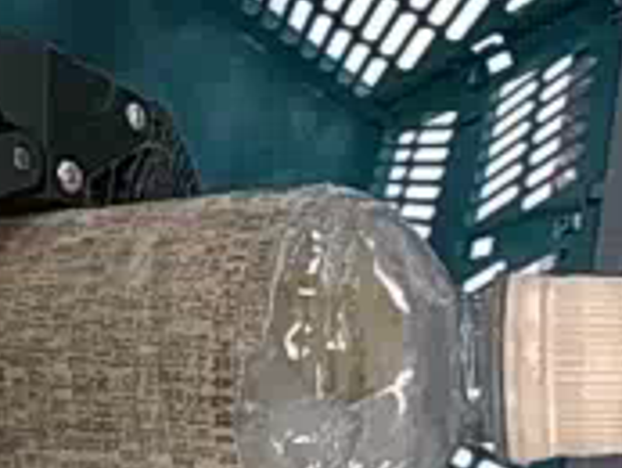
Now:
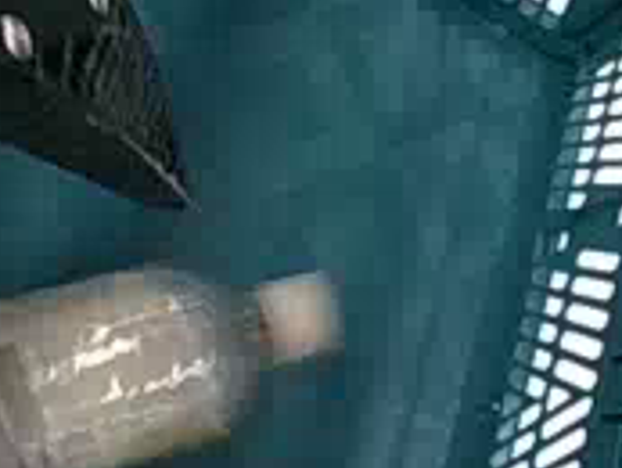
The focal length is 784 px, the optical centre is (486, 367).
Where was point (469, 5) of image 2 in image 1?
[292, 67]
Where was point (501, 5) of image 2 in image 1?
[320, 73]
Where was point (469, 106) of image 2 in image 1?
[289, 156]
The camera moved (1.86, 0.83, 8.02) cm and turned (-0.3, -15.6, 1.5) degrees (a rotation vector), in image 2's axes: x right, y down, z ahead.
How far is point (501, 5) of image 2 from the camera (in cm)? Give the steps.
Match in image 1: (320, 73)
Lens distortion: small
Without the rotation = (320, 73) rotated by (0.3, 15.6, -1.5) degrees = (528, 76)
Parallax in y = 76 − 5 = 71 px
Pixels from centre = 76 − 367 = -291 px
Depth = (focal length × move down − pixels from centre × move ahead) / parallax = (784 × 0.83 − (-291) × 8.02) / 71 = (650.72 − (-2333.82)) / 71 = 2984.54 / 71 = 42.0 cm
